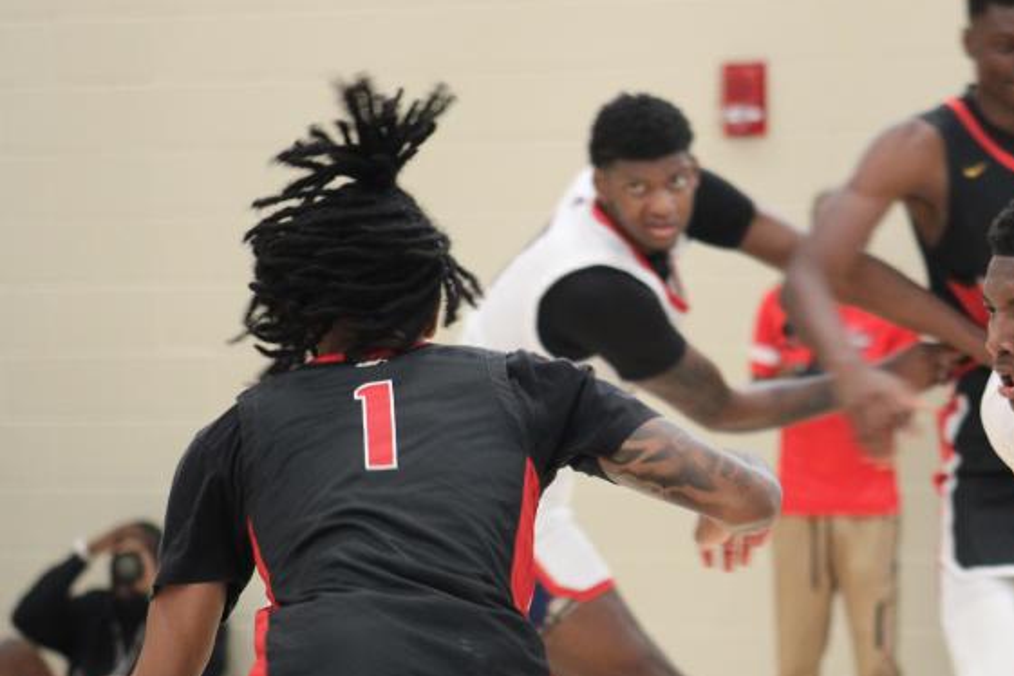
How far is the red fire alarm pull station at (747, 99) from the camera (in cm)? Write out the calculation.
Endpoints: (744, 60), (743, 139)
Physical size: about 29.1 cm
Apparent size = sqrt((744 - 743)^2 + (139 - 60)^2) = 79 px
Focal length: about 5040 px
Depth = focal length * physical size / apparent size = 5040 * 29.1 / 79 = 1856.5 cm
